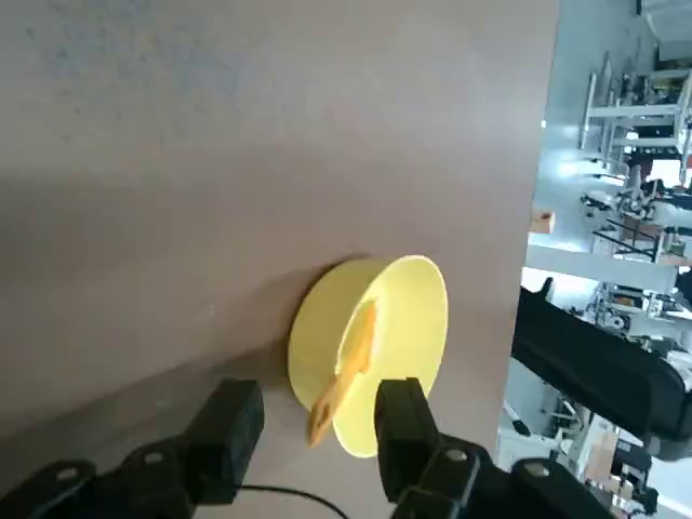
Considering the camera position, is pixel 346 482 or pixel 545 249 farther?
pixel 545 249

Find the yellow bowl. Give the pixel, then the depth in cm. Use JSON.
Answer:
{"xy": [316, 338], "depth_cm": 21.1}

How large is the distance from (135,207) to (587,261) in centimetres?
212.3

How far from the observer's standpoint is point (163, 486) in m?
0.087

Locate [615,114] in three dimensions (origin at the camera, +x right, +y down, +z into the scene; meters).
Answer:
(2.528, -1.424, 3.933)

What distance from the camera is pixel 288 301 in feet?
0.743

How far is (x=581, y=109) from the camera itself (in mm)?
3617

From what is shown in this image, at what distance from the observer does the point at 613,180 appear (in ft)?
15.395

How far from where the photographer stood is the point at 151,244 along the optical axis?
16.2 centimetres

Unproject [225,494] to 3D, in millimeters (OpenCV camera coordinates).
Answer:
(-32, 60, 108)

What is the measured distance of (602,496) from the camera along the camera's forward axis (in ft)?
6.923

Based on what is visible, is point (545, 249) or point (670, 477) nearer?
point (545, 249)

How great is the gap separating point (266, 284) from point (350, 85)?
121 millimetres

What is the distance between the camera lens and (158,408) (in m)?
0.177

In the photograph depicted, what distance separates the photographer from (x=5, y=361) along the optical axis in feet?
0.434

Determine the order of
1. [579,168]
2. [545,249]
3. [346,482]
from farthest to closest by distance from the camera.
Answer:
[579,168] → [545,249] → [346,482]

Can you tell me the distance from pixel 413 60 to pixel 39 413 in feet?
0.905

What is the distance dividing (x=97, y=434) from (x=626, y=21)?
18.874 feet
